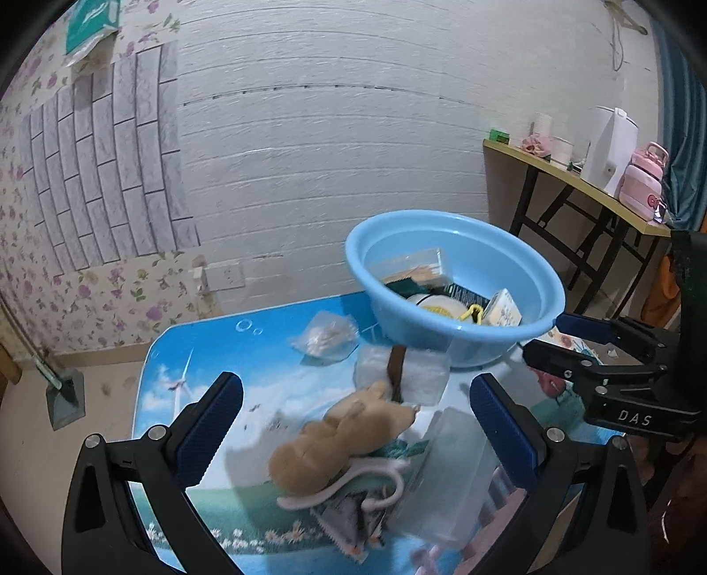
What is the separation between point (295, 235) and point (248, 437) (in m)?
0.637

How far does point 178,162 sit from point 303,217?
1.272ft

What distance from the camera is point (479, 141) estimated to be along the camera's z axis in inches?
28.15

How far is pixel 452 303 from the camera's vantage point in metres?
0.242

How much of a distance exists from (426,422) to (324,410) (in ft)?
0.313

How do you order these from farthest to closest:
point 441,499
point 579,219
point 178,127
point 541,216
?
point 579,219
point 541,216
point 178,127
point 441,499

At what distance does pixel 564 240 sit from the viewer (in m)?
1.149

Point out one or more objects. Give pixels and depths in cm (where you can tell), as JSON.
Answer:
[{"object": "tan plush toy", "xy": [340, 438], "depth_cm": 17.2}, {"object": "blue basin", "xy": [543, 304], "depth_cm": 24.9}, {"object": "wall socket", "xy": [225, 276], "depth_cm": 76.9}, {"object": "clear plastic box", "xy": [451, 477]}, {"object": "small picture-printed table", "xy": [212, 366], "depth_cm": 26.5}, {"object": "small clear bag", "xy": [324, 338]}]

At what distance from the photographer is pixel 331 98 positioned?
543 mm

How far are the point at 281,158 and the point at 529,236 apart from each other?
3.675 ft

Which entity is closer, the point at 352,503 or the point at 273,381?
the point at 352,503

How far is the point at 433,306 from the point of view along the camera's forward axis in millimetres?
242

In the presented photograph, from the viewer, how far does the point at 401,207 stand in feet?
2.642

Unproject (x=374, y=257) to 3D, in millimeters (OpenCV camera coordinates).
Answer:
(25, -48, 339)

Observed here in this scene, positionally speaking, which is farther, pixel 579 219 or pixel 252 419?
pixel 579 219

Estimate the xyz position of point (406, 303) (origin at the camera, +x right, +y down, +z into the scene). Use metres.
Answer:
(0.040, 0.006, 0.208)

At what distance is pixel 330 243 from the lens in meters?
0.813

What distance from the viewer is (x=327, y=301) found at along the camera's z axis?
14.10 inches
